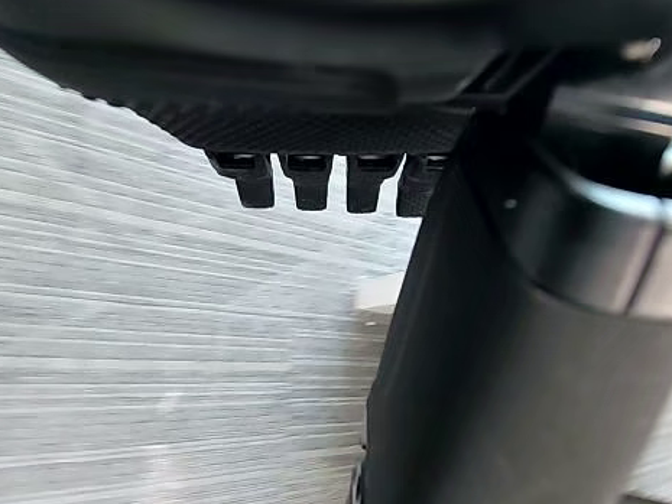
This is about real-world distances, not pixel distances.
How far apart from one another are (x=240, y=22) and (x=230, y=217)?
2.275 feet

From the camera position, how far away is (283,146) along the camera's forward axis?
8.8 cm

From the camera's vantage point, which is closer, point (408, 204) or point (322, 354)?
point (408, 204)

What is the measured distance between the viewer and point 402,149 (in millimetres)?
83

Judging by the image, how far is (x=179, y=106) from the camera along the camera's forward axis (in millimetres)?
71

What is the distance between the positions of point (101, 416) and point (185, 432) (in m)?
0.12

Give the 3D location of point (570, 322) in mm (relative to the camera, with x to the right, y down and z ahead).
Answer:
(23, 7, 42)

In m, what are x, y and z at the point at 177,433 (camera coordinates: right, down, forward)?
(-0.228, 0.262, 0.604)

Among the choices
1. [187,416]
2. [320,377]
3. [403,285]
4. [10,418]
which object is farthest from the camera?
[320,377]

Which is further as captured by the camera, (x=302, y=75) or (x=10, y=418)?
(x=10, y=418)

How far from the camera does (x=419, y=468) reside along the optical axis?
0.171ft

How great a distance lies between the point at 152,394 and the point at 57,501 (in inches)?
6.24

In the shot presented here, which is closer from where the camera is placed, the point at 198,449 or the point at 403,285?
the point at 403,285

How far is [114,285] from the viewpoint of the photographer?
0.59 m

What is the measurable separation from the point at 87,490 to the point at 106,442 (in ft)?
0.19

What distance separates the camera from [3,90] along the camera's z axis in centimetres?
55.8

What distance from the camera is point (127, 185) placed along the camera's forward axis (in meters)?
0.63

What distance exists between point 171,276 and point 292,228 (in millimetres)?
238

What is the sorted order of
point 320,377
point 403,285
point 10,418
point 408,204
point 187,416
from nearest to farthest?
1. point 403,285
2. point 408,204
3. point 10,418
4. point 187,416
5. point 320,377

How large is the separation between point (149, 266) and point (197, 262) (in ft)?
0.23

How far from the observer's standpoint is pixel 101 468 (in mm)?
540

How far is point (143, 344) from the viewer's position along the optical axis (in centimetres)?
59.9

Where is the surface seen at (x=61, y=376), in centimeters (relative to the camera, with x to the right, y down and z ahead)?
(-34.4, 15.6, 53.3)
